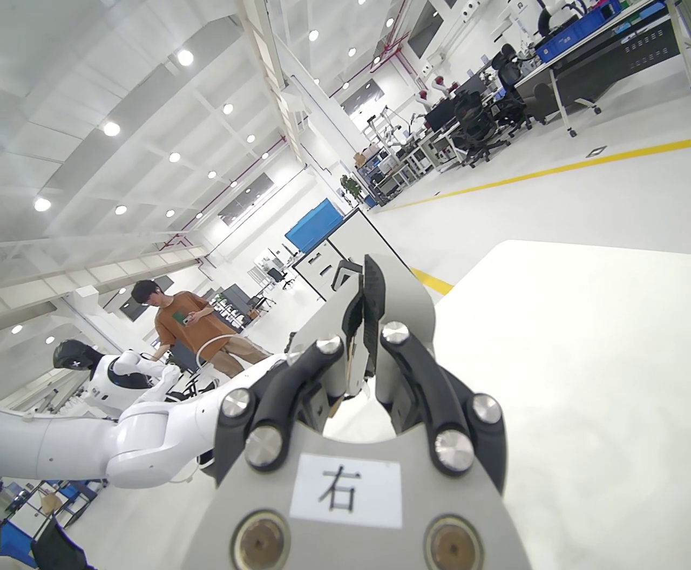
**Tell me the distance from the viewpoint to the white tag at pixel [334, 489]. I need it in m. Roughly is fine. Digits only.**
0.06

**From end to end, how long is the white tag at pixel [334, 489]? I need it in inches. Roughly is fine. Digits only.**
1

